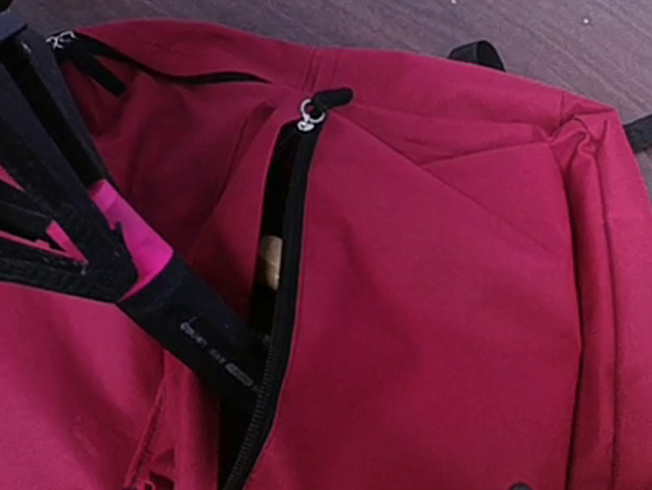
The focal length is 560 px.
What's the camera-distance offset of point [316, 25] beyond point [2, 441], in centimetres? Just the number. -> 20.2
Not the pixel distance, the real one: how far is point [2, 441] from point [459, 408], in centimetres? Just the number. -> 19.3
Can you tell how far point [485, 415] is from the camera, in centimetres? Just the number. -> 22.2
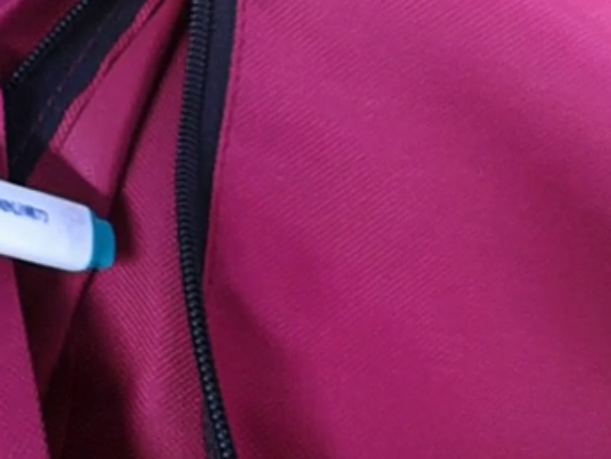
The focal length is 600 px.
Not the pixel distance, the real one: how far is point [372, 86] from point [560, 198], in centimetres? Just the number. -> 4.2
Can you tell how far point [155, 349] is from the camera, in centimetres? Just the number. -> 10.7
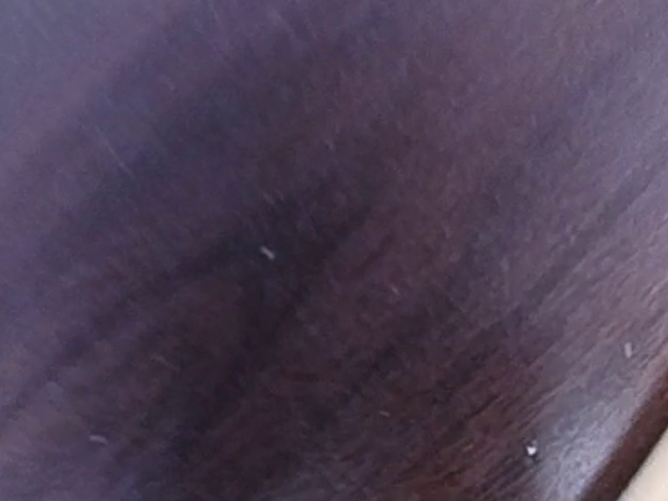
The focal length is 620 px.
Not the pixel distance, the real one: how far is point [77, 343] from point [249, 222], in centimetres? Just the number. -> 3.9
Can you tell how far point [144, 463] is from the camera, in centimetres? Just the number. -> 10.3
